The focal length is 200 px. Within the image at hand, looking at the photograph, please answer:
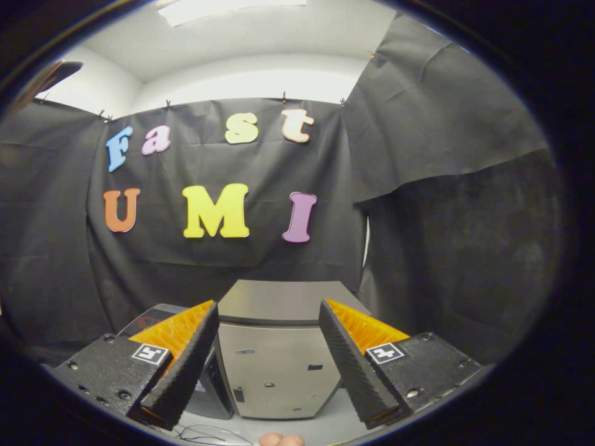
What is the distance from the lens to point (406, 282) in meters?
0.649

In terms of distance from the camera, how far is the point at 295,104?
1.043 m

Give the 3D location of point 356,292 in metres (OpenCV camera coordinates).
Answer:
(0.323, 0.418, 0.979)

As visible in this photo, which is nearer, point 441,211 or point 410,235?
point 441,211

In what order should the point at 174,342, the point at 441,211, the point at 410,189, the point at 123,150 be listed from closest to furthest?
the point at 174,342, the point at 441,211, the point at 410,189, the point at 123,150

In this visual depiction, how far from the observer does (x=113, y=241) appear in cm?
86.9

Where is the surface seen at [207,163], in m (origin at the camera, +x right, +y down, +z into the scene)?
(-0.483, -0.384, 0.975)

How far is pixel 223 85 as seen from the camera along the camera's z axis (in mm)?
978

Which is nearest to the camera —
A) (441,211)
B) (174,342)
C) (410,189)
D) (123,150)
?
(174,342)

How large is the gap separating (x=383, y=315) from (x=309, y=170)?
0.917 m

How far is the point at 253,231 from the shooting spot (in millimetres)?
1013

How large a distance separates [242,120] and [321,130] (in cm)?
47.3

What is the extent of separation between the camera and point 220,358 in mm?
277

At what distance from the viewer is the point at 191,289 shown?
37.89 inches

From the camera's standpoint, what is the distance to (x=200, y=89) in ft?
3.155

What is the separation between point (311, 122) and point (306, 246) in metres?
0.817

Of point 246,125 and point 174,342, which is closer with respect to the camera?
point 174,342

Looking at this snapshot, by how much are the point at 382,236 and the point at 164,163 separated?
4.114 ft

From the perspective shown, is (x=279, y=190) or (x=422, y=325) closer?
(x=422, y=325)

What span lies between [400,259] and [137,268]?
1.409 m

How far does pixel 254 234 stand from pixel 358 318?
93.6cm

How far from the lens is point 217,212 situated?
985 mm

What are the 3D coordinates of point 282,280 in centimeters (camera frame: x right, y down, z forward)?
(-7.3, 35.5, 103.8)
